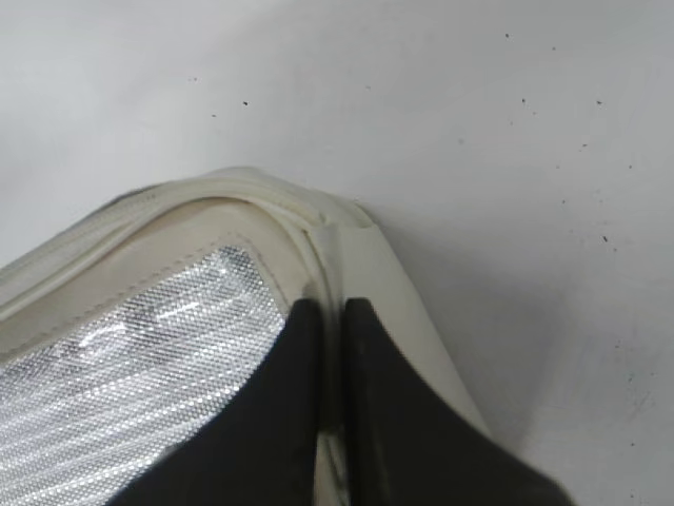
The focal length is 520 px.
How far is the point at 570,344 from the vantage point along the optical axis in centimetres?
22.0

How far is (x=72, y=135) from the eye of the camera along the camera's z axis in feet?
0.909

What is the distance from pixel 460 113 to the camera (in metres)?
0.226

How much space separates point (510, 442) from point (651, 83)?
0.526 ft

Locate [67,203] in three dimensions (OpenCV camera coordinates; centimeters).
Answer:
(-14.6, -1.6, 28.0)

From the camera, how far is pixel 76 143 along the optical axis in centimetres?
27.7

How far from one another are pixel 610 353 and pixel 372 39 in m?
0.169

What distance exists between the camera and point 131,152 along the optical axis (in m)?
0.269

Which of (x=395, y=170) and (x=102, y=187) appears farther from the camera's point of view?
(x=102, y=187)

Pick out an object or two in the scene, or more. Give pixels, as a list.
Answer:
- mesh [137,357]

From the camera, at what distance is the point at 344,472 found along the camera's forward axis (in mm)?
113

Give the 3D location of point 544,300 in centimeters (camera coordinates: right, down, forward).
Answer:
(8.8, 2.9, 22.2)

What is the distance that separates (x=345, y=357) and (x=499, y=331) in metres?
0.146

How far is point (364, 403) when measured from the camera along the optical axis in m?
0.078

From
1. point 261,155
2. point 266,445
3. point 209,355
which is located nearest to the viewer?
point 266,445

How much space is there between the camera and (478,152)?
22.5 centimetres

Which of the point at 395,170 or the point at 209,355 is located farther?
the point at 395,170

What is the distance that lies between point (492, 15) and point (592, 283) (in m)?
0.120
